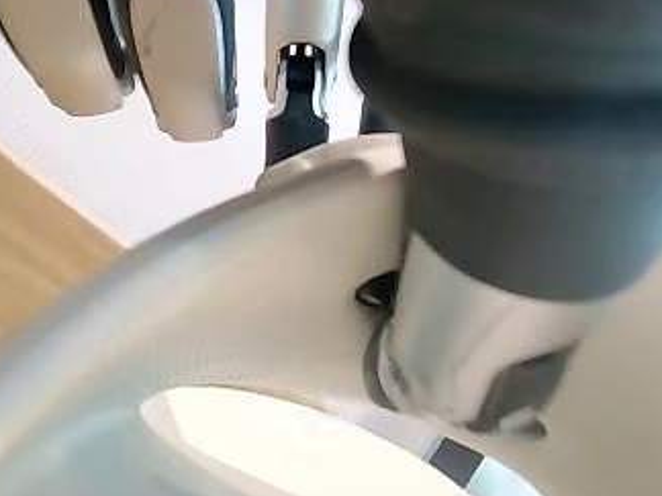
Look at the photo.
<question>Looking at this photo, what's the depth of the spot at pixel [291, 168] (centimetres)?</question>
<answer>It's 7.1cm away.</answer>
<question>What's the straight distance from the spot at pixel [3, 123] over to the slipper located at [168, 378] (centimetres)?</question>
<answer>Just about 8.6cm.</answer>
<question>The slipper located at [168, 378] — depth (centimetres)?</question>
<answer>Close to 8.2cm.</answer>
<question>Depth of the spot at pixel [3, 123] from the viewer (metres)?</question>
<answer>About 0.130m from the camera.</answer>
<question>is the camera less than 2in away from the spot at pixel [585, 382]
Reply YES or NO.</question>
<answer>NO</answer>
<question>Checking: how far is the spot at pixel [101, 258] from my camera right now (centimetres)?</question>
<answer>It's about 11.1cm away.</answer>
